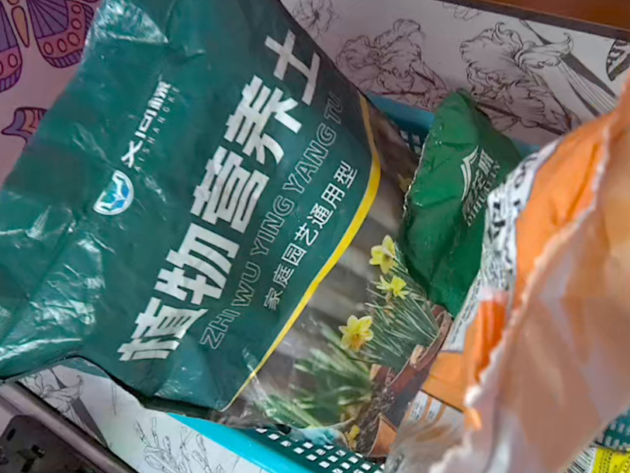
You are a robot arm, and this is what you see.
### Pick the nearer of the spot at 144,398 and the spot at 404,25.
[a] the spot at 144,398
[b] the spot at 404,25
[a] the spot at 144,398

### The spot at 437,20 or the spot at 254,19, which one's closer?
[a] the spot at 254,19
[b] the spot at 437,20
[a] the spot at 254,19

### How far does the camera sit from the spot at 247,202?
[a] 11.2 inches
[b] 6.8 inches
[a] 11.2 inches

### Tell me how far it is between the spot at 123,176 and the spot at 247,202.
[a] 0.5 inches
[b] 2.2 inches
[c] 1.1 inches
[d] 0.3 inches
[b] 2.2 inches

### Estimate the distance from the camera to the spot at 123,176.
[a] 90.4 inches
[b] 43.5 inches
[c] 10.1 inches
[d] 21.0 inches
[c] 10.1 inches

### What's the depth of the spot at 117,19 in this frame?
[a] 19.5 inches
[b] 36.4 inches
[c] 10.5 inches
[c] 10.5 inches

### How far off is the spot at 254,19 from the spot at 117,19?
[a] 2.3 inches
[b] 4.0 inches
[c] 1.3 inches
[a] 2.3 inches

### Estimate the true distance between the spot at 144,398 and the spot at 404,25.
[a] 9.9 inches
[b] 16.3 inches
[b] 16.3 inches

